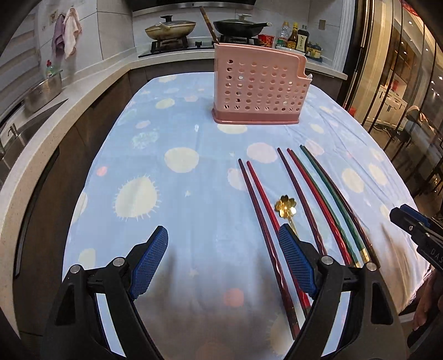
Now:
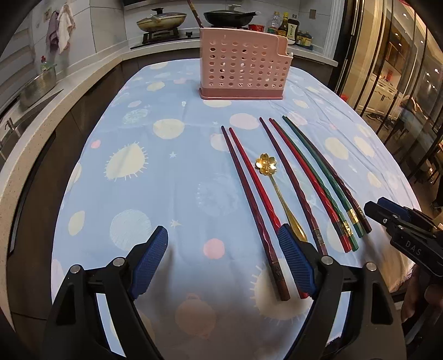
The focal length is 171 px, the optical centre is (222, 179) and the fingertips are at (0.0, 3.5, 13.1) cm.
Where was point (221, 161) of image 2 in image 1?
[239, 203]
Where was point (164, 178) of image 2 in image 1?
[180, 221]
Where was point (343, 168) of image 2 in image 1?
[358, 203]
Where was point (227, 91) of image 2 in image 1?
[243, 115]
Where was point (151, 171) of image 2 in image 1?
[164, 212]
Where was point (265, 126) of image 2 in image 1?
[284, 159]
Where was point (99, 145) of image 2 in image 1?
[106, 173]
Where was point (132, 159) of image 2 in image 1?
[143, 196]
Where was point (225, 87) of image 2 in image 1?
[241, 111]
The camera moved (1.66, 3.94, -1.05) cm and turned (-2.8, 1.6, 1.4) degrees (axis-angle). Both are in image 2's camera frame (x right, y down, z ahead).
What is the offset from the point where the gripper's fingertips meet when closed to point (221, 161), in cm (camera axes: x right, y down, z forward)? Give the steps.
Same point in image 1: (239, 203)
Lens distortion: small
With the camera's turn undone = (239, 203) rotated by (2.8, -1.6, -1.4) degrees = (235, 194)
Shift in y = 194 − 161 = 33 px
Pixels from centre = 194 − 179 = 15 px
Depth = (focal length × move down − pixels from centre × move ahead) ÷ shift = (171 × 3.94 − 15 × (-1.05)) ÷ 33 = (673.74 − (-15.75)) ÷ 33 = 689.49 ÷ 33 = 20.9 cm
Right of the camera = (x − centre x) × depth ÷ focal length = (221 − 222) × 20.9 ÷ 171 = -0.1 cm
Down from the camera = (y − centre y) × depth ÷ focal length = (161 − 179) × 20.9 ÷ 171 = -2.2 cm
Offset = (right, down, depth) − fingertips = (-0.1, -2.2, 20.9) − (0.0, 3.5, 13.1) = (-0.1, -5.7, 7.8) cm
Would the fingertips close on that exact spot? no
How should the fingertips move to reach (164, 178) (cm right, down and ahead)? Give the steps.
Same point in image 1: (180, 221)
Lens distortion: small
With the camera's turn undone = (180, 221) rotated by (2.8, -1.6, -1.4) degrees = (176, 214)
Shift in y = 214 − 178 = 36 px
Pixels from centre = 214 − 179 = 35 px
Depth = (focal length × move down − pixels from centre × move ahead) ÷ shift = (171 × 3.94 − 35 × (-1.05)) ÷ 36 = (673.74 − (-36.75)) ÷ 36 = 710.49 ÷ 36 = 19.7 cm
Right of the camera ≈ -6.9 cm
Down from the camera ≈ -0.2 cm
Offset = (right, down, depth) − fingertips = (-6.9, -0.2, 19.7) − (0.0, 3.5, 13.1) = (-6.9, -3.7, 6.6) cm
Would the fingertips close on that exact spot? no
